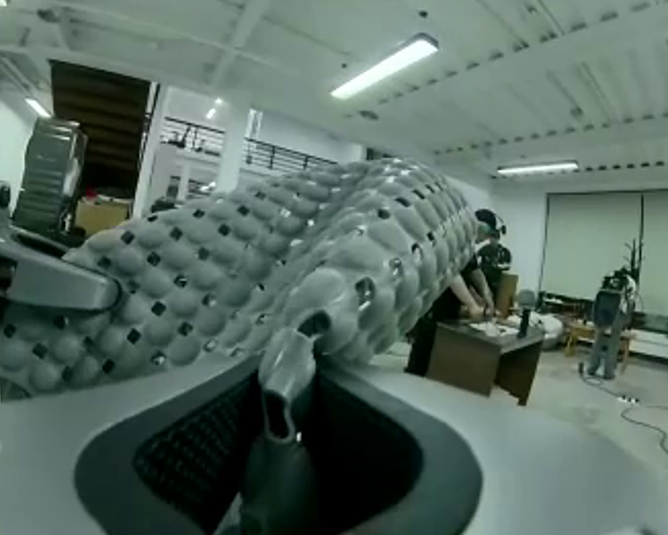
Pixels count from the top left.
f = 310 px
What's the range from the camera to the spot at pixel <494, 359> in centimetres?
175 centimeters
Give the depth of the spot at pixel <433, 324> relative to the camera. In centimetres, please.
216 centimeters
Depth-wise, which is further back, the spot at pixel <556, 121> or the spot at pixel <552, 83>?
the spot at pixel <556, 121>
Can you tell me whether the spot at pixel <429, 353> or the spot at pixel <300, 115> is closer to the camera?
the spot at pixel <429, 353>
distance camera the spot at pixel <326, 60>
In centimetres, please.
246 centimeters
